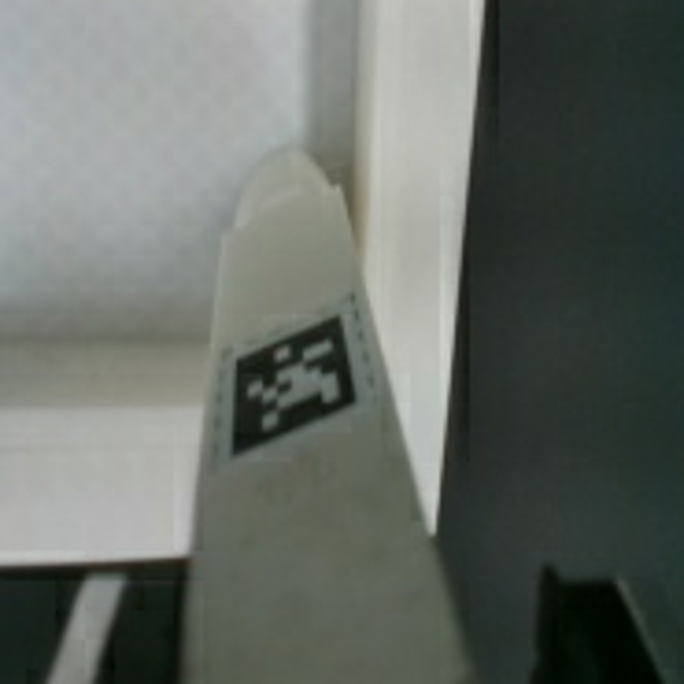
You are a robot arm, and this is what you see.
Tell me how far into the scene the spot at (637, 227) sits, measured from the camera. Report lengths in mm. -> 200
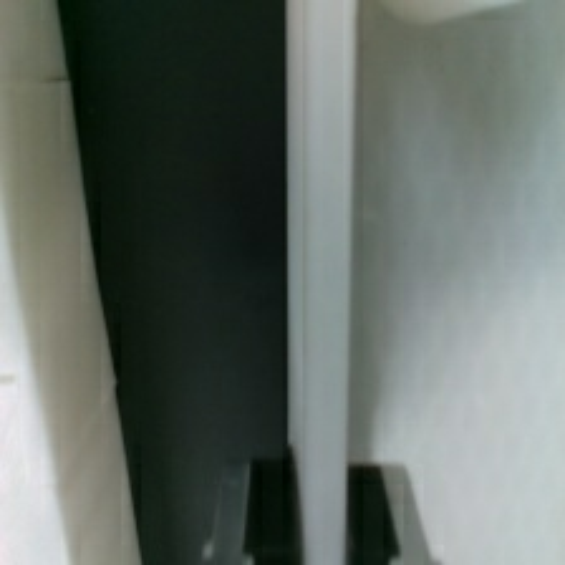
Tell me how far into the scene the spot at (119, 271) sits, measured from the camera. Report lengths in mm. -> 114
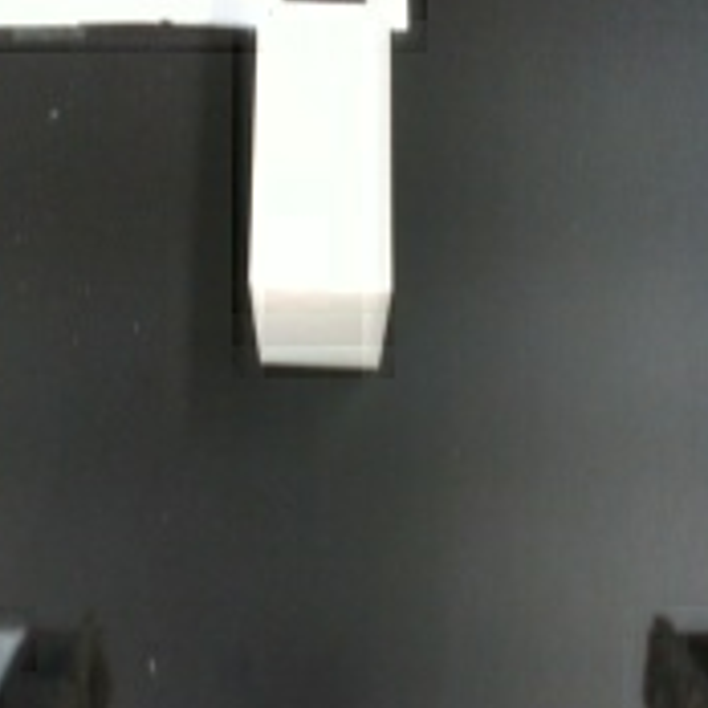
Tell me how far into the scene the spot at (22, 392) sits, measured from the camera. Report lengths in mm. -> 158
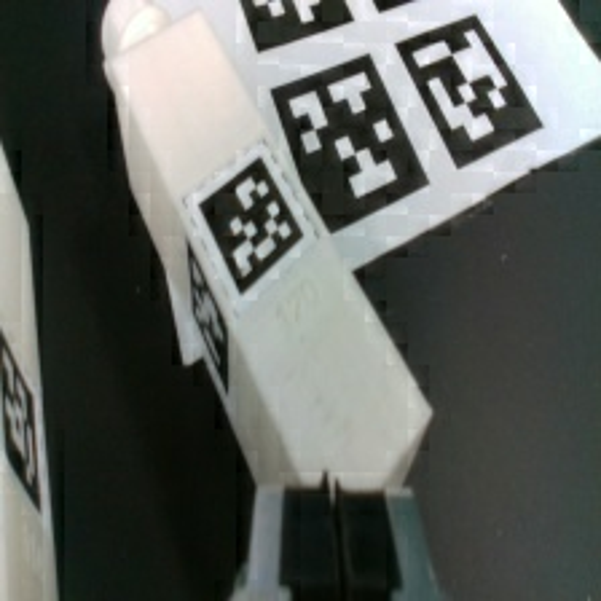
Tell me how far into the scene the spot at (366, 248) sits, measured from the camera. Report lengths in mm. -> 149
